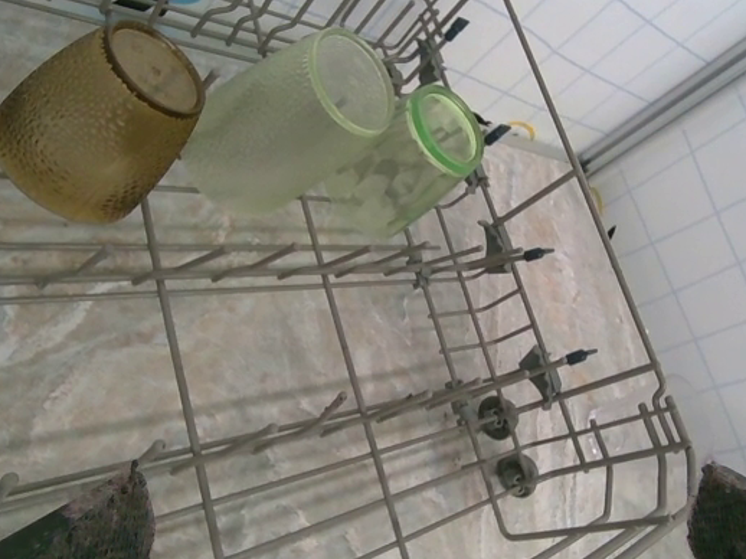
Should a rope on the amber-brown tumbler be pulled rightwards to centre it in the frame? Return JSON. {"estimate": "yes"}
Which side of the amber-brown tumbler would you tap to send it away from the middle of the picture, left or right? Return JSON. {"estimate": "right"}
